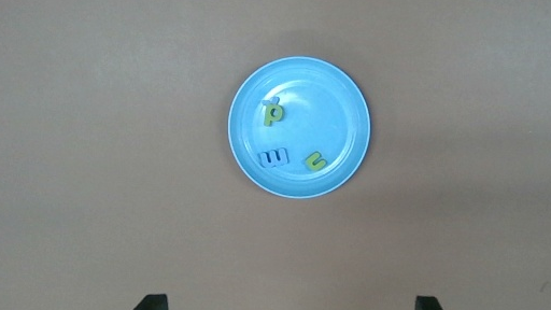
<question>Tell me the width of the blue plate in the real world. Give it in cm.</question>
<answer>~20.2 cm.</answer>
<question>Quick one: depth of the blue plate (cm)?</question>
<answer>~60.2 cm.</answer>
